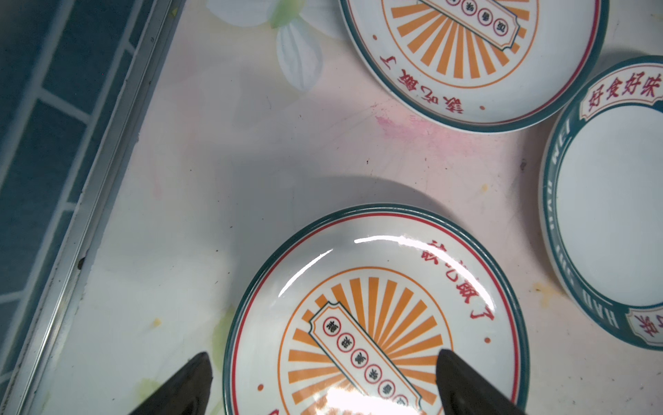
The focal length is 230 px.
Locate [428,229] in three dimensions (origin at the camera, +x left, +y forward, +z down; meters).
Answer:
(-0.067, 0.149, 0.005)

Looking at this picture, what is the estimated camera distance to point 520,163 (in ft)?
0.54

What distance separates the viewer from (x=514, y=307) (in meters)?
0.15

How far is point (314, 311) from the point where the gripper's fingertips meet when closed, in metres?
0.05

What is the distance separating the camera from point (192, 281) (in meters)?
0.15

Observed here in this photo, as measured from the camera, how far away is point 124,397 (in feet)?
0.46

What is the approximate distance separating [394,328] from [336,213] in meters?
0.08

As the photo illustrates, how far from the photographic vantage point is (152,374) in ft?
0.47

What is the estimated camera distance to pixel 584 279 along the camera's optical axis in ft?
0.54

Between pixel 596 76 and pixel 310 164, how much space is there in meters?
0.21

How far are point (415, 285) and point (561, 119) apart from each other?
142 millimetres

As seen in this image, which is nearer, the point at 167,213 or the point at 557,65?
the point at 167,213

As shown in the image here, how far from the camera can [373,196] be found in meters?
0.15

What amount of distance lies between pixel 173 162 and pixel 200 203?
0.03 meters

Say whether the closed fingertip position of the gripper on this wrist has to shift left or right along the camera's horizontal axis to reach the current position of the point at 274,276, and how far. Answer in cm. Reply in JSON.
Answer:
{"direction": "left", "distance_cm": 3.1}

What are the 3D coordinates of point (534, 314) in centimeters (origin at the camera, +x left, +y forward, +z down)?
(-14.8, 16.3, 6.1)

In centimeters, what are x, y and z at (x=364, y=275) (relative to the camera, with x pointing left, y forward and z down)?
(-2.7, 15.3, 3.3)

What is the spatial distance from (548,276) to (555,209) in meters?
0.04

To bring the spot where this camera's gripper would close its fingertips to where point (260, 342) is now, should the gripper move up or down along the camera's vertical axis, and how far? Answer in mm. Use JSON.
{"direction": "down", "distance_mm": 19}

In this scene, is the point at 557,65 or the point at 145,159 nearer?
the point at 145,159

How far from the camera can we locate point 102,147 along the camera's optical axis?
0.490ft

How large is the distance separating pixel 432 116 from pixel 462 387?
13.3cm

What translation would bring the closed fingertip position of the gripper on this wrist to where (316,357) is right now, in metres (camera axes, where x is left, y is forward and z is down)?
(0.005, 0.053, 0.030)

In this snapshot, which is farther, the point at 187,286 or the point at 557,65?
the point at 557,65

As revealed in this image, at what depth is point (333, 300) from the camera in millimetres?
150
